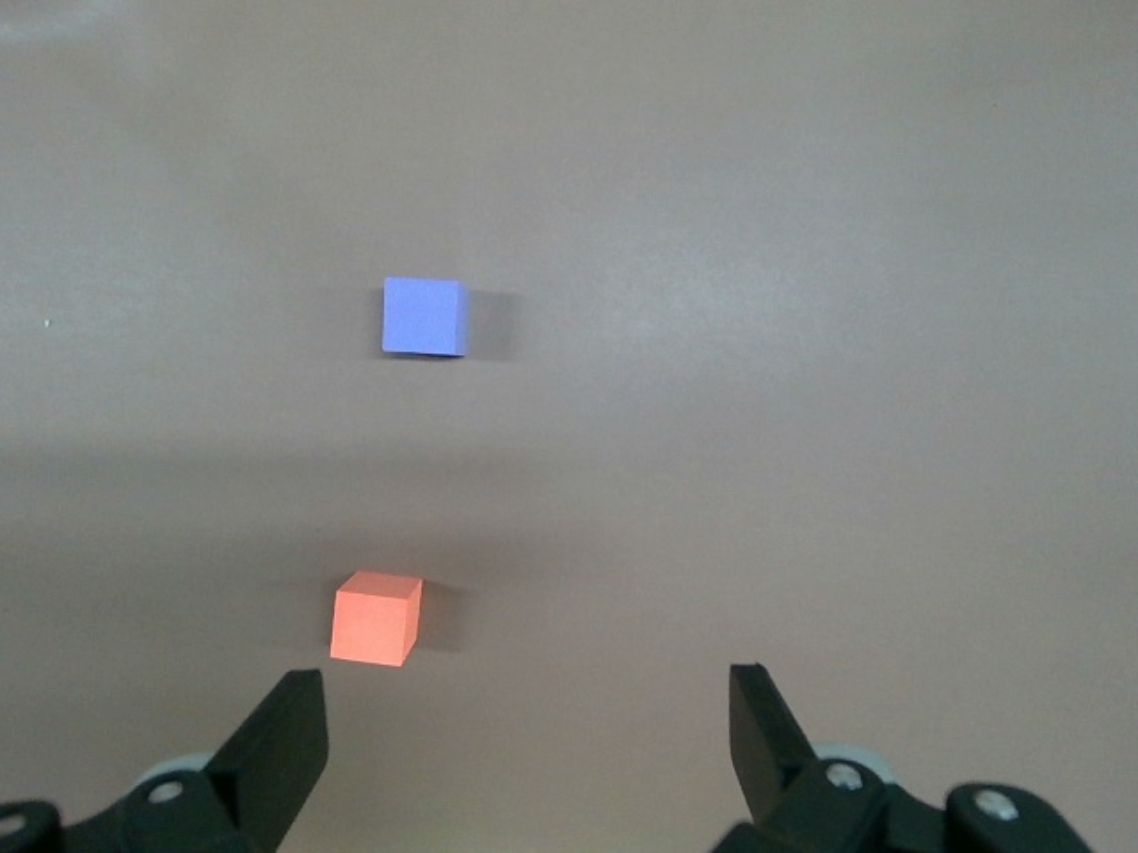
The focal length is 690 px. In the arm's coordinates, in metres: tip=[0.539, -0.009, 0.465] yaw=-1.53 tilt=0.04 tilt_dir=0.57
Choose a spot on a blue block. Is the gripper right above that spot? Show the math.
Blue block: pixel (424, 310)
Going straight down, the gripper lands at: (566, 452)
Error right in the image ≈ -0.112 m
Error up in the image ≈ 0.124 m
Image right, in the arm's axes = (cos(yaw), sin(yaw)) = (cos(-1.53), sin(-1.53)) = (0.041, -0.999)
Image up, in the arm's axes = (-sin(yaw), cos(yaw)) = (0.999, 0.041)
Move = error right · image right + error up · image up = -0.112 · (0.041, -0.999) + 0.124 · (0.999, 0.041) = (0.119, 0.117) m
Goal = tip + move = (0.539, -0.009) + (0.119, 0.117) = (0.658, 0.108) m
Length of the move = √(0.119² + 0.117²) = 0.167 m
Lined up (within 0.02 m)? 0.167 ≥ 0.02, so no
